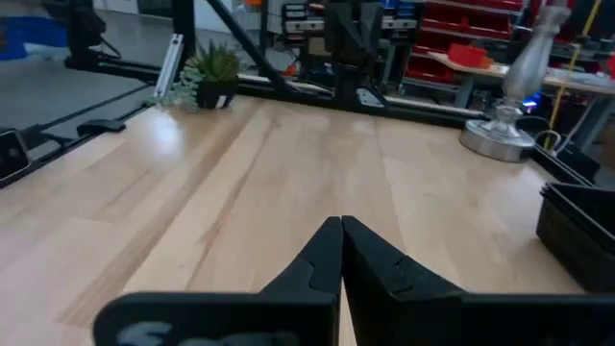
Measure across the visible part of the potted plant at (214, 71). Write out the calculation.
Real span ≈ 13.4 cm
Edges: (186, 109), (231, 50)
Span in pixels = √((231 - 186)² + (109 - 50)²) = 74 px
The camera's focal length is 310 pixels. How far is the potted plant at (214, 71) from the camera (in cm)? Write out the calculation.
Depth = focal length × real span / span in pixels = 310 × 13.4 / 74 = 56.1 cm
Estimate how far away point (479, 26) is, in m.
3.44
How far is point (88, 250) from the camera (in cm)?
26.2
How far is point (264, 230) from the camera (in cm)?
31.6
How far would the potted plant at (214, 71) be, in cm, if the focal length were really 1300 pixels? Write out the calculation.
Depth = focal length × real span / span in pixels = 1300 × 13.4 / 74 = 235.4 cm
